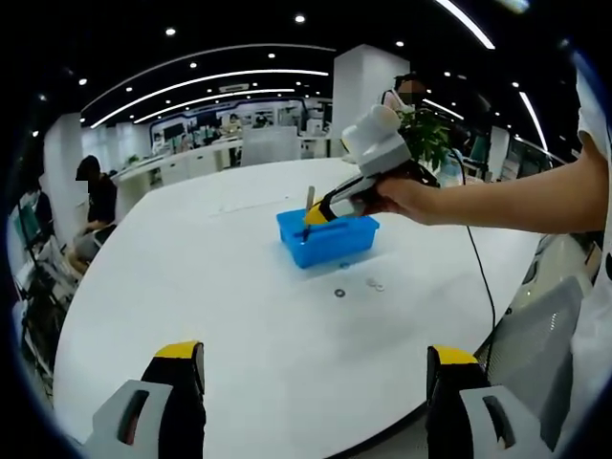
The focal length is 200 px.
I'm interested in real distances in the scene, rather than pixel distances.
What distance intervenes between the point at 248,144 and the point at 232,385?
1.634 meters

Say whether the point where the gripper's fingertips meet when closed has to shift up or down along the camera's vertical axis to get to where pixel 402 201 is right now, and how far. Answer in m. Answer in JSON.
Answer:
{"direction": "up", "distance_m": 0.114}

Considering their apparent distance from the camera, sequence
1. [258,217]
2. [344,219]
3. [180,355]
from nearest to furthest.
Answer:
1. [180,355]
2. [344,219]
3. [258,217]

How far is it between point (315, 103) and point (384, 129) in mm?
5742

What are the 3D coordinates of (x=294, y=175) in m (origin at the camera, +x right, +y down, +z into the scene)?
(-0.094, -0.307, 0.818)

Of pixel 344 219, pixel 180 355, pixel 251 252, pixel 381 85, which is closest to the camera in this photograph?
pixel 180 355

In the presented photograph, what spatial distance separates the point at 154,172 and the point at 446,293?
4077 mm

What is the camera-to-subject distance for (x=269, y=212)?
517 millimetres

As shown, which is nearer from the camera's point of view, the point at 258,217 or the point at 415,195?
the point at 415,195

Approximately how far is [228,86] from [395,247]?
223.48 inches

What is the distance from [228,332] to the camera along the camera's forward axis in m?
0.234

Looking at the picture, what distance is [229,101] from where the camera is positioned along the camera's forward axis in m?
3.793

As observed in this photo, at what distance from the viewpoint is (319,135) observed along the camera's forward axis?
9.443 ft

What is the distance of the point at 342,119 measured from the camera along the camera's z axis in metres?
2.885

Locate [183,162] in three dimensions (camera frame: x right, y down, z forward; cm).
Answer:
(-166.5, -106.9, 195.3)

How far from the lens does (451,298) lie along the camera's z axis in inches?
10.88

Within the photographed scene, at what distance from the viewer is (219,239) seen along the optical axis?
16.22 inches

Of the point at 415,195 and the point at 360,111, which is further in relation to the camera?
the point at 360,111

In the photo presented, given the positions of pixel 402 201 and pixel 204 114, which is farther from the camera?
pixel 204 114

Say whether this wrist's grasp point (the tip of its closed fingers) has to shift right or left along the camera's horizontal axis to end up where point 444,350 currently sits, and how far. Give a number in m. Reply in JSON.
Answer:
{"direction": "right", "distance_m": 0.066}

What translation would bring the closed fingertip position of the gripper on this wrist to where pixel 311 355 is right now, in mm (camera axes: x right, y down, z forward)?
(-9, 69, 99)

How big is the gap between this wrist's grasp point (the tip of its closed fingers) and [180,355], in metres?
0.084

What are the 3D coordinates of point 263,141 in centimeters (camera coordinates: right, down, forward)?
(-42.5, -85.9, 142.6)

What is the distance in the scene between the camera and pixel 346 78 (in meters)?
2.479

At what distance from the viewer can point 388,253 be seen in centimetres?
37.8

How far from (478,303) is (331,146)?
3.533m

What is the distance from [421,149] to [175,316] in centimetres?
81.2
